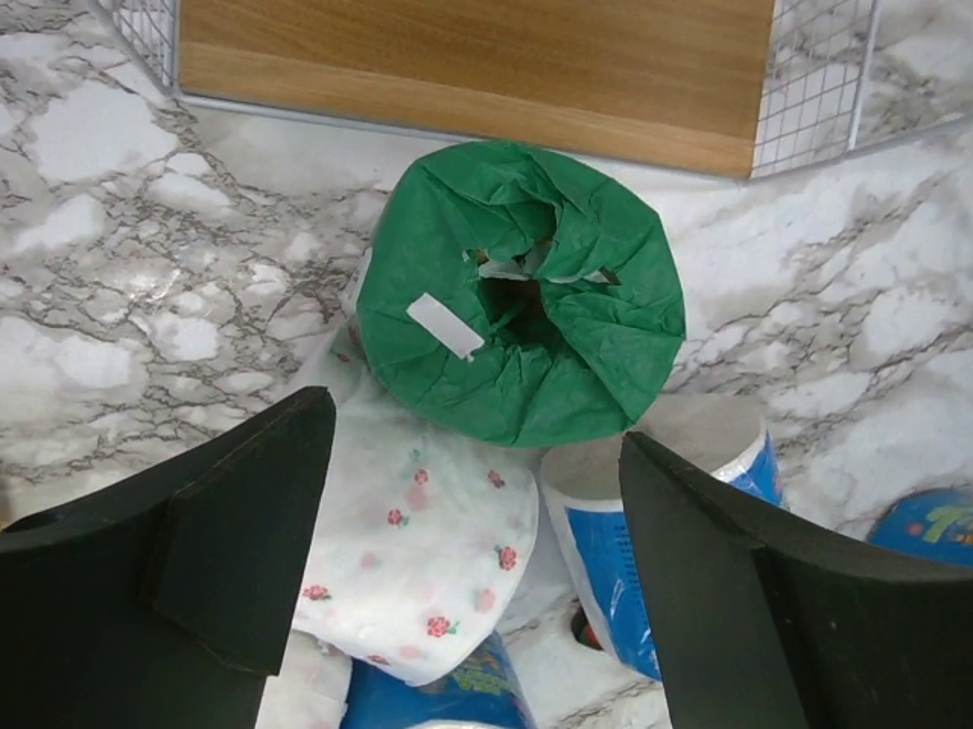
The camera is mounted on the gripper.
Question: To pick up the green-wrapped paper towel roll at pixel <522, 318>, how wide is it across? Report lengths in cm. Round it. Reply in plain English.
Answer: For the green-wrapped paper towel roll at pixel <522, 318>, the width is 11 cm.

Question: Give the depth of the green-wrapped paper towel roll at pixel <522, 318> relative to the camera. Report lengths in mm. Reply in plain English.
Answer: Relative to the camera, the green-wrapped paper towel roll at pixel <522, 318> sits at a depth of 219 mm.

